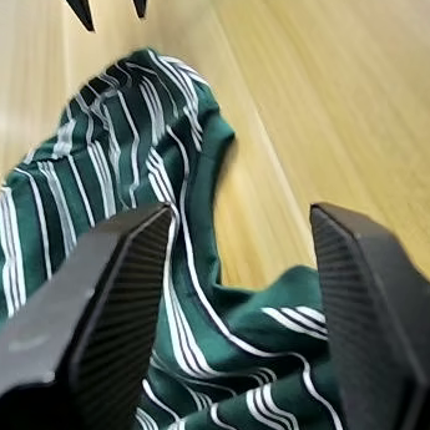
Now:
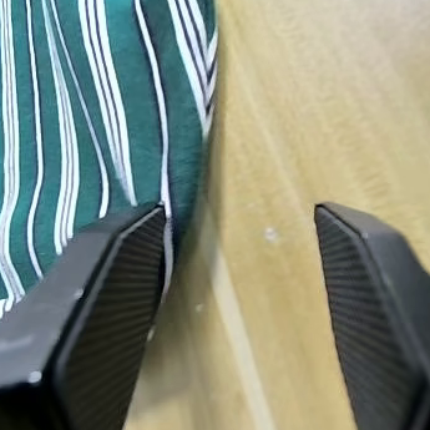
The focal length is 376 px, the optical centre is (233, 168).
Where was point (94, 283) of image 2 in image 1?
on the gripper
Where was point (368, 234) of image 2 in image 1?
on the gripper
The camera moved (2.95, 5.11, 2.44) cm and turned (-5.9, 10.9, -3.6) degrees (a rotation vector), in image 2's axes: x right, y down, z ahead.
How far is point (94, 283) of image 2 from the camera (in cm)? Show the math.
In image 1: it moves with the camera, so can't triangulate
Estimated depth ≈ 6.4 cm
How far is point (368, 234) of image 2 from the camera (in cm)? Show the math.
In image 1: it moves with the camera, so can't triangulate
Estimated depth ≈ 7.3 cm
